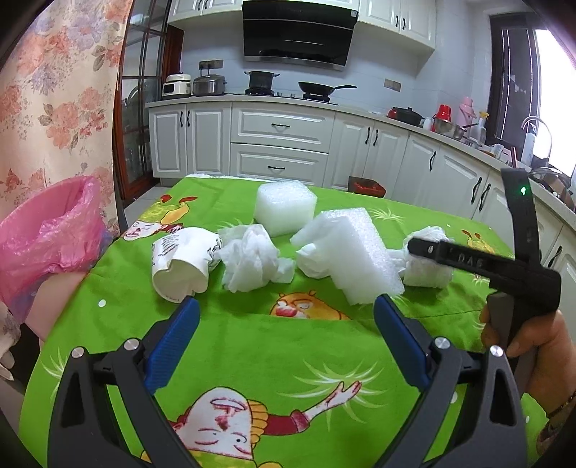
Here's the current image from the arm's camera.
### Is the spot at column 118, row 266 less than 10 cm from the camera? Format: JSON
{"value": false}

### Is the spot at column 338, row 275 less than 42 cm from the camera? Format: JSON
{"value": true}

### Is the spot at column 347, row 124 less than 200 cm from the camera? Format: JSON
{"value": true}

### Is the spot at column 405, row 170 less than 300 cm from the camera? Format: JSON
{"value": true}

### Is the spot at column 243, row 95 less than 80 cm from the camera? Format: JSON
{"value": false}

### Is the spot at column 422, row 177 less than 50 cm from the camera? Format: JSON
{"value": false}

